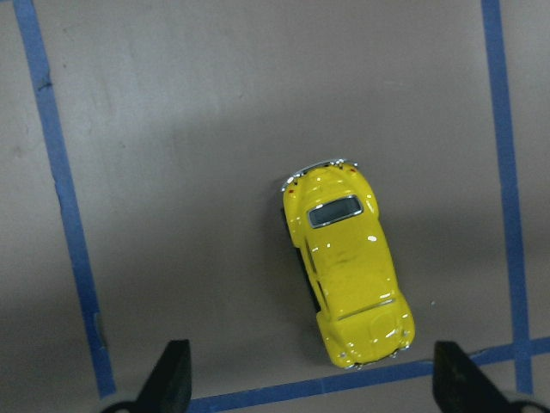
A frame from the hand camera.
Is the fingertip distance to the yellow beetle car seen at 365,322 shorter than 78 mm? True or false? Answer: True
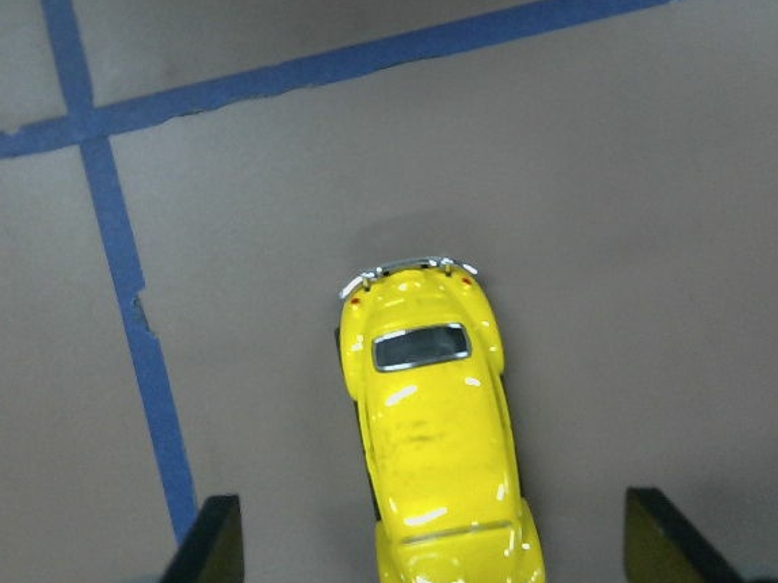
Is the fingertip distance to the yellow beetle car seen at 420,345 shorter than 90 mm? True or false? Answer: True
